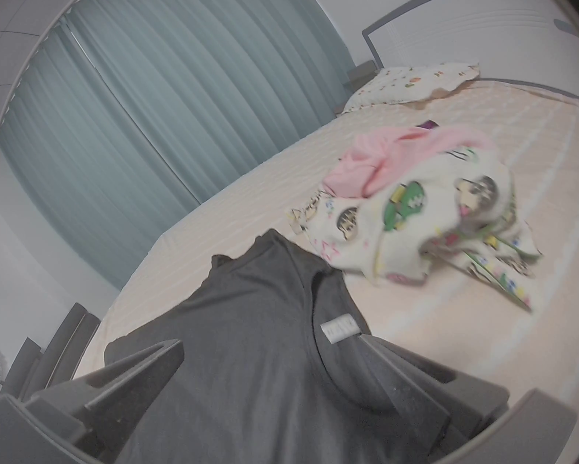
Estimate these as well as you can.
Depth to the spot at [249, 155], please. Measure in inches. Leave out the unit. 56.2
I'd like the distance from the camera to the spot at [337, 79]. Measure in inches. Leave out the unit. 51.8
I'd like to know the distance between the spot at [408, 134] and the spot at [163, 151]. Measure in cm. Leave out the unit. 160.7
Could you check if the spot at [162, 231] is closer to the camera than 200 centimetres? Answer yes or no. Yes
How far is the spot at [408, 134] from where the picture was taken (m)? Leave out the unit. 0.263
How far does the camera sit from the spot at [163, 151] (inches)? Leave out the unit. 49.1
